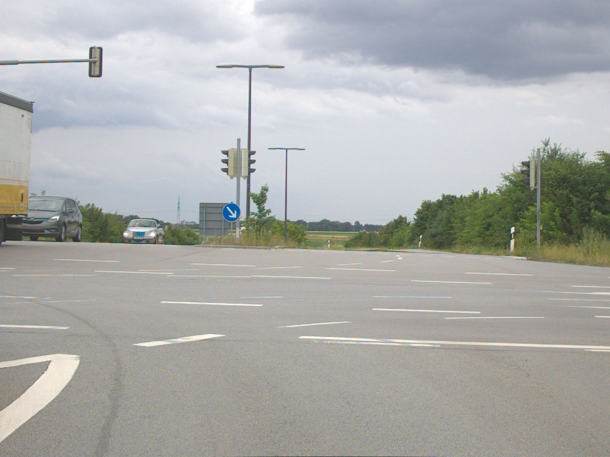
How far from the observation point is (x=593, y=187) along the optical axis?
159 ft

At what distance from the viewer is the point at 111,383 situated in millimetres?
10520

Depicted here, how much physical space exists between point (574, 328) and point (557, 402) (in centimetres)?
573

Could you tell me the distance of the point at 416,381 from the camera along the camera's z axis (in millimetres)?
11299

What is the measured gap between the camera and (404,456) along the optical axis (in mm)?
7923

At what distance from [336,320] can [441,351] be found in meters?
3.05

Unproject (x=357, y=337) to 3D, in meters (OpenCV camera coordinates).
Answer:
(0.58, 1.20, 14.48)

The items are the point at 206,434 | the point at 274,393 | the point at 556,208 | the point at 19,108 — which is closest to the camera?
the point at 206,434

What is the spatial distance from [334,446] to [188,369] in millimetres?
3578

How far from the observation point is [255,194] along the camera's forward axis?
41.5 metres

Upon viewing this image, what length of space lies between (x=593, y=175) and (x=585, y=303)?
3140 centimetres

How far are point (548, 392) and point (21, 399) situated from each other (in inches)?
168

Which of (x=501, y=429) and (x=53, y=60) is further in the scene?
(x=53, y=60)

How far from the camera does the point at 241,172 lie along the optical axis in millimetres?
43901

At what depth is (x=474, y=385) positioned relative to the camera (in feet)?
36.4

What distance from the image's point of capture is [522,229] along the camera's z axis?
180 ft

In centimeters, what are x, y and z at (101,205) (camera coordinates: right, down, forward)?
(-1245, -137, 8005)

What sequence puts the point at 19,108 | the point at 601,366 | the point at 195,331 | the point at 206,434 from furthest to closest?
the point at 19,108
the point at 195,331
the point at 601,366
the point at 206,434

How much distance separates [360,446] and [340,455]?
11.4 inches

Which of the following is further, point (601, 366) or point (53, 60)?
point (53, 60)

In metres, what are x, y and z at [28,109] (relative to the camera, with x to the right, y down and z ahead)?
(-7.48, -3.20, 35.38)

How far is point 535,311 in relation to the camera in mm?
18264
